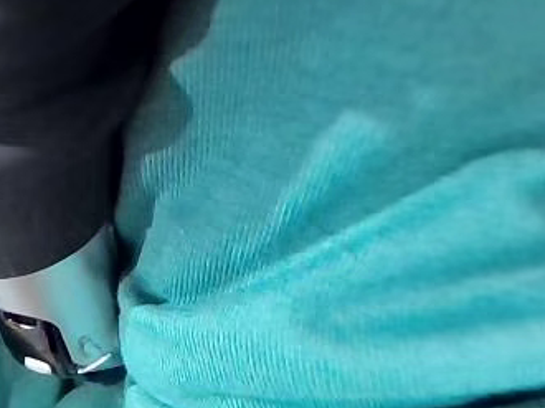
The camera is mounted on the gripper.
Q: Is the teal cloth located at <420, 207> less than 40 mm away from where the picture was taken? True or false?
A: false
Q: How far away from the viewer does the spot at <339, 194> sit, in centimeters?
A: approx. 7 cm
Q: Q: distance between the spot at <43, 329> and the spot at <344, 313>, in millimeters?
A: approx. 45 mm
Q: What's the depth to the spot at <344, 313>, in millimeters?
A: approx. 66 mm
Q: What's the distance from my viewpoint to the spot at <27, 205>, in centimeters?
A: approx. 6 cm
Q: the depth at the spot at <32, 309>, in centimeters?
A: approx. 7 cm
